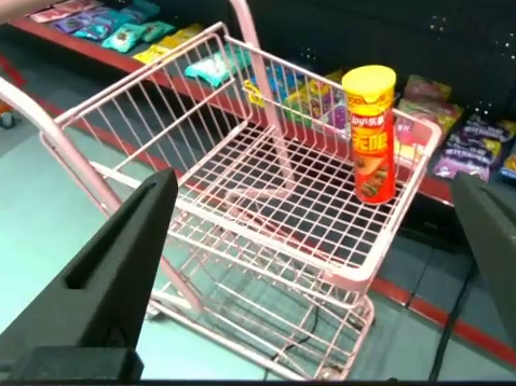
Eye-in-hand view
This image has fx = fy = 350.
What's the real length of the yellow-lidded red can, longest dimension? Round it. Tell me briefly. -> Around 21 centimetres long.
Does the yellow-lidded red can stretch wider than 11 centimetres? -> No
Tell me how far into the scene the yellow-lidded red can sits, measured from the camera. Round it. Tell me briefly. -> That's 45 centimetres.
